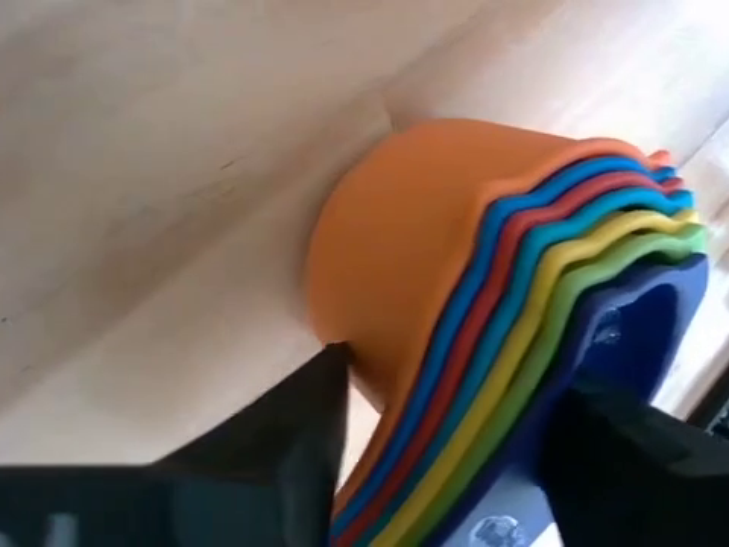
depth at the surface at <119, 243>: 4 inches.
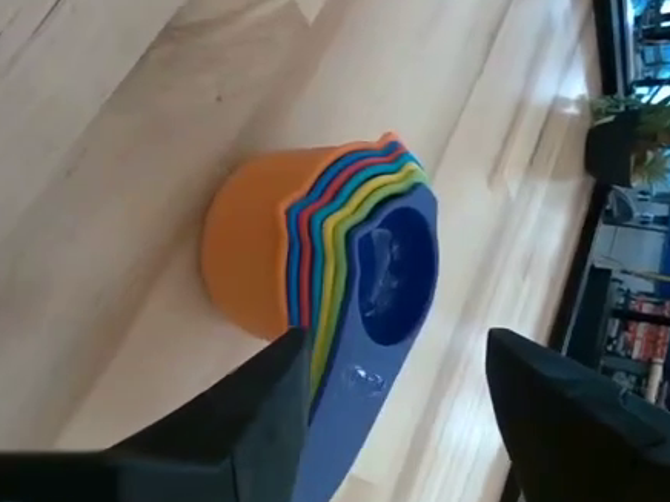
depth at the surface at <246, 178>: 7 inches.
